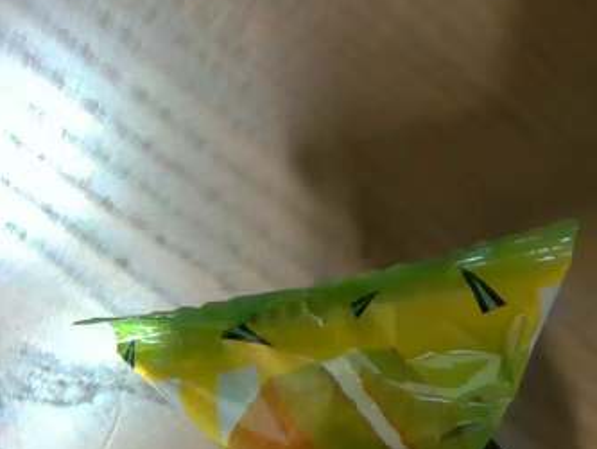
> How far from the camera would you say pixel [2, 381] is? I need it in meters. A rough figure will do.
0.13
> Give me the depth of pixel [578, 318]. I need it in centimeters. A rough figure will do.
13
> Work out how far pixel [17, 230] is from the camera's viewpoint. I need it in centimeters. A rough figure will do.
12
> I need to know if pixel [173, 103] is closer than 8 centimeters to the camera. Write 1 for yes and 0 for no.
0
